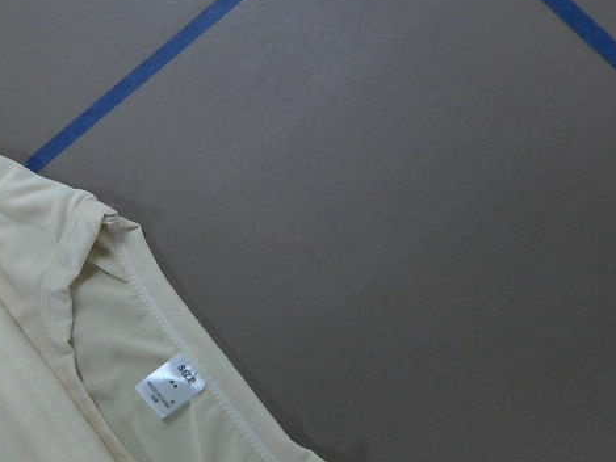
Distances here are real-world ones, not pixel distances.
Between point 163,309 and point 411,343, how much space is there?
0.392ft

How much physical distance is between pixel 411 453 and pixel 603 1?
0.737 ft

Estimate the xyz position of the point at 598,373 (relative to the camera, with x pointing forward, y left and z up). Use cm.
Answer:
(26.2, -12.2, -6.0)

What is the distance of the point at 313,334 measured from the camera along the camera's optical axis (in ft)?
0.930

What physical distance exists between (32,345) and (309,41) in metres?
0.207

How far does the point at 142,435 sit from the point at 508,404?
0.167 m

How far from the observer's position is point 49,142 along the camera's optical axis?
320 millimetres

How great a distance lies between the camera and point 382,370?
276 mm

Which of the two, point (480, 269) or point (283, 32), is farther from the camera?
point (283, 32)

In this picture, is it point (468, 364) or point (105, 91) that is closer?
point (468, 364)

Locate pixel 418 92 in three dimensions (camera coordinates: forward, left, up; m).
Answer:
(0.294, -0.053, 0.067)

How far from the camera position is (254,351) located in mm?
286

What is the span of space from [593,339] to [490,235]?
60mm

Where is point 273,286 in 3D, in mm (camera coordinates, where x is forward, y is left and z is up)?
(290, 16, -27)

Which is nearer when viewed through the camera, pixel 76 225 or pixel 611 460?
pixel 611 460

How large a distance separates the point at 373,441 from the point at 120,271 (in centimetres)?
14.6

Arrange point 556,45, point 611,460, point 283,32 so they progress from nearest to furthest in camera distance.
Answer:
point 611,460, point 556,45, point 283,32

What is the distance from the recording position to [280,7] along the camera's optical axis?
0.313 metres

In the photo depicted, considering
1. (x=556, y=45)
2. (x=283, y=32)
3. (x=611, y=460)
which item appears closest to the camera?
(x=611, y=460)

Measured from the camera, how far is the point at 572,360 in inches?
10.41

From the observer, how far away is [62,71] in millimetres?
326

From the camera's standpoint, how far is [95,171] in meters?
0.314

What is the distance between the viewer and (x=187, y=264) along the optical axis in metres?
0.298
